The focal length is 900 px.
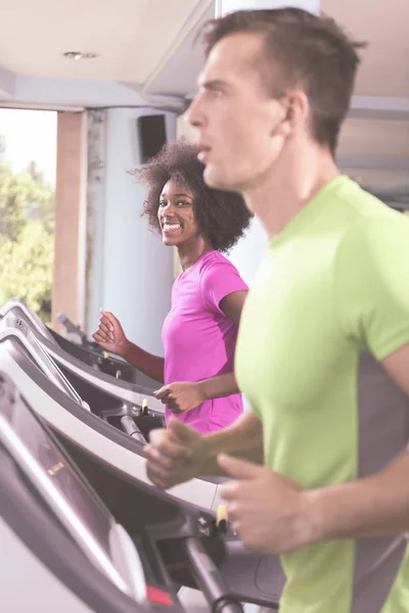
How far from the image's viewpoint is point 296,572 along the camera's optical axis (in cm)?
101

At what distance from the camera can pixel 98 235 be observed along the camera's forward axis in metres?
6.61

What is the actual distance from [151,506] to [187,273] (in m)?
0.93

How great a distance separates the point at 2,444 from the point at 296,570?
1.18 ft

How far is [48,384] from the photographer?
1.79 meters

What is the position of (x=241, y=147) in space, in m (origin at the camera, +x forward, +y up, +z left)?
(1.00, 0.18, -0.04)

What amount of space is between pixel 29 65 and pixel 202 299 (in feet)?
13.4

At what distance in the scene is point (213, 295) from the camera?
90.2 inches

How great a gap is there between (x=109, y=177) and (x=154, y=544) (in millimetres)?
5129

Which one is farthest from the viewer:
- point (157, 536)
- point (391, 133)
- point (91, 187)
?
point (391, 133)

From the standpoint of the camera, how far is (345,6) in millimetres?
4445

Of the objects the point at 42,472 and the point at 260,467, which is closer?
the point at 260,467

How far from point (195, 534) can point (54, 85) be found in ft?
17.1

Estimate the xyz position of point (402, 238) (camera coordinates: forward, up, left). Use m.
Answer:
(0.87, 0.07, -0.19)

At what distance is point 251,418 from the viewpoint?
1207mm

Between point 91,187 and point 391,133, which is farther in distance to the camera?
point 391,133

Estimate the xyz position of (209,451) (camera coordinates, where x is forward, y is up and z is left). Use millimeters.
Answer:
(1170, -189, -6)

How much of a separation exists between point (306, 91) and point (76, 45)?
4500 mm

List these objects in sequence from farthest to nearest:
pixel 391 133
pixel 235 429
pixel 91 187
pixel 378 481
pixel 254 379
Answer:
pixel 391 133, pixel 91 187, pixel 235 429, pixel 254 379, pixel 378 481

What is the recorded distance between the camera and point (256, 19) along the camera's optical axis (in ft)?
3.47

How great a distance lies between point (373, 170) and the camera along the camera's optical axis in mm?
10969

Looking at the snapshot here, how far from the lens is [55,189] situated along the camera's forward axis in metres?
7.21

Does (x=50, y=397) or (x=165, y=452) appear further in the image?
(x=50, y=397)
